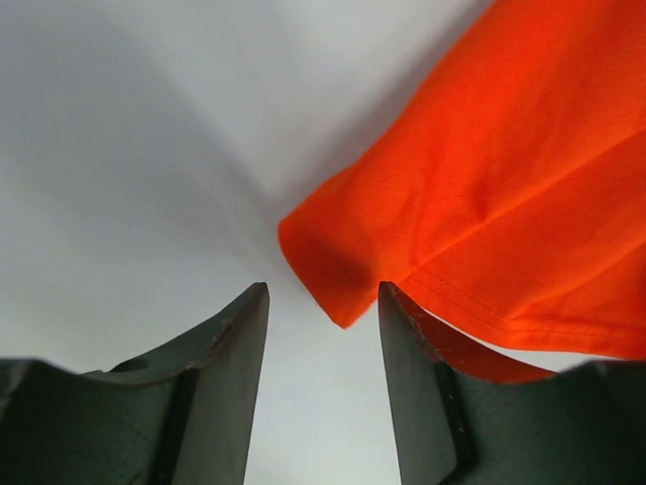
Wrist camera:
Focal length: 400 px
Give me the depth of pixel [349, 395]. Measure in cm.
20.4 centimetres
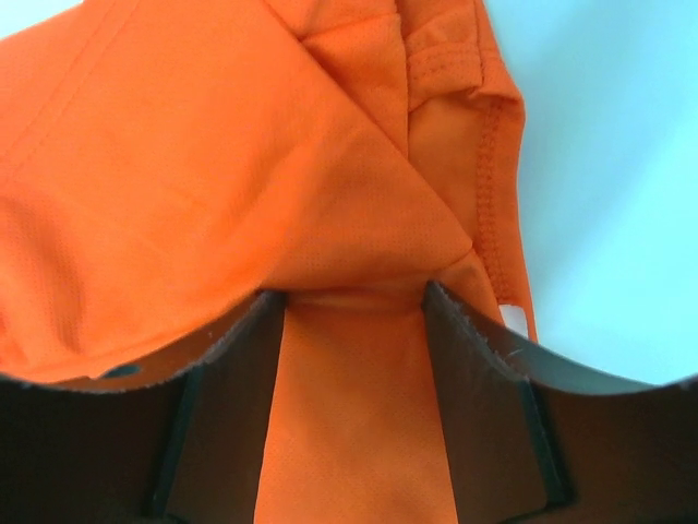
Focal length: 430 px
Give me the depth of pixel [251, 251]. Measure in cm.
14.5 centimetres
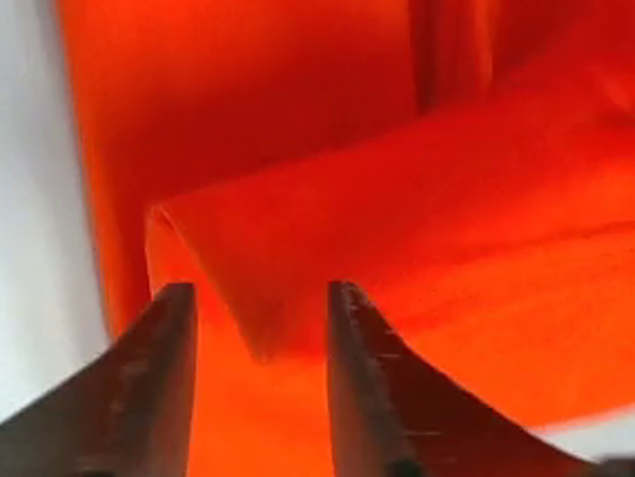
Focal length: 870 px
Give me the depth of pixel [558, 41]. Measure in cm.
22.2 centimetres
